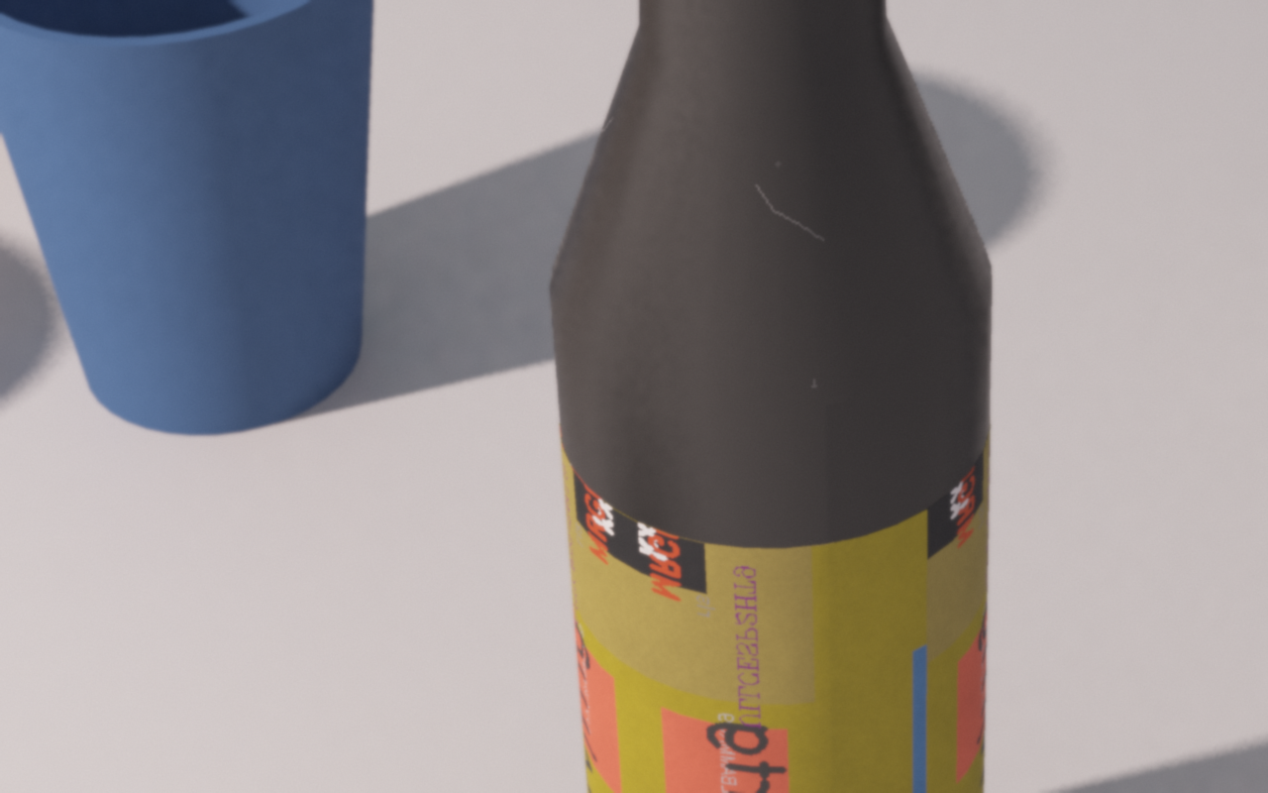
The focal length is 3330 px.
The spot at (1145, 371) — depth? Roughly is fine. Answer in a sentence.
The estimated depth of the spot at (1145, 371) from the camera is 66 cm.
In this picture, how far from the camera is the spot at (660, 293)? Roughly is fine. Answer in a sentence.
The range from the camera to the spot at (660, 293) is 43 cm.
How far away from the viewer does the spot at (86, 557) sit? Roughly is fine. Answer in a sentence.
The spot at (86, 557) lies at roughly 63 cm from the camera.
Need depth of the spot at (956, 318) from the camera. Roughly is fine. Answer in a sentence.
The spot at (956, 318) sits 44 cm from the camera.
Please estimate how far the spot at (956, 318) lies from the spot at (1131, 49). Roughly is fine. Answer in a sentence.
A string stretched from the spot at (956, 318) to the spot at (1131, 49) would measure 34 cm.
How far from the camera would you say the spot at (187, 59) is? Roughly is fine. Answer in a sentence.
From the viewpoint of this photo, the spot at (187, 59) is 60 cm away.
